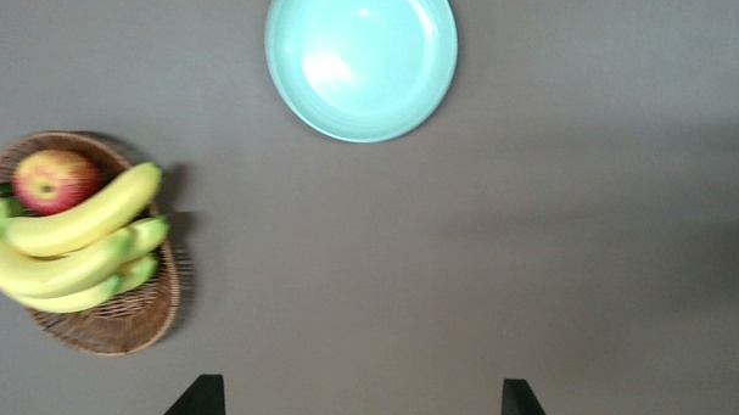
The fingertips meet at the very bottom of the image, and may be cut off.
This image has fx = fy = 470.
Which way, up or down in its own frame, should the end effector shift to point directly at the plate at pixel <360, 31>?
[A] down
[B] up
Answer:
B
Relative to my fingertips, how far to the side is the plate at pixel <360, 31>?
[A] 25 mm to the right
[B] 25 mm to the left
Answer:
B
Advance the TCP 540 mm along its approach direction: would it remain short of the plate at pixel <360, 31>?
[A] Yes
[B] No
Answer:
B
